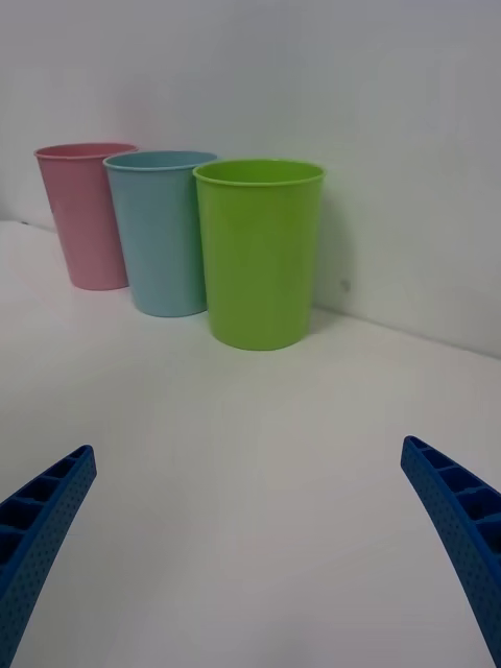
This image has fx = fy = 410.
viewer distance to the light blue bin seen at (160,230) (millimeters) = 567
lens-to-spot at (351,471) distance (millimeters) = 392
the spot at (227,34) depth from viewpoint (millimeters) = 554
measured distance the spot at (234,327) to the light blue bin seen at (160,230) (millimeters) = 170
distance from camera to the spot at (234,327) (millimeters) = 558
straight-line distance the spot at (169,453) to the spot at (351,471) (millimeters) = 179
